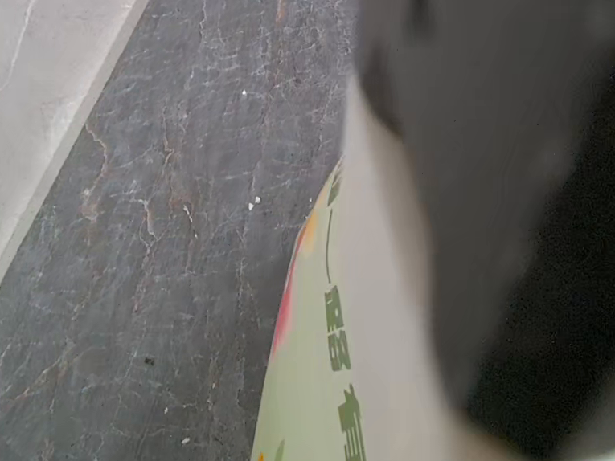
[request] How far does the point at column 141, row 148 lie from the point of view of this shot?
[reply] Its depth is about 52.8 centimeters.
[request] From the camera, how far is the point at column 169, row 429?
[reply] 41.9 centimeters.
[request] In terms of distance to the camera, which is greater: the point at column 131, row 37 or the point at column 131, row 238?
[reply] The point at column 131, row 37 is further away.
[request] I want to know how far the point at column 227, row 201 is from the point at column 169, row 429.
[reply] The distance is about 16.2 centimeters.
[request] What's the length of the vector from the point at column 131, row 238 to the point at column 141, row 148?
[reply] Best guess: 8.2 centimeters.
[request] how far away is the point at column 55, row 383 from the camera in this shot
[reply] It's about 47.1 centimeters away.
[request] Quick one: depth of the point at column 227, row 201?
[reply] About 47.0 centimeters.
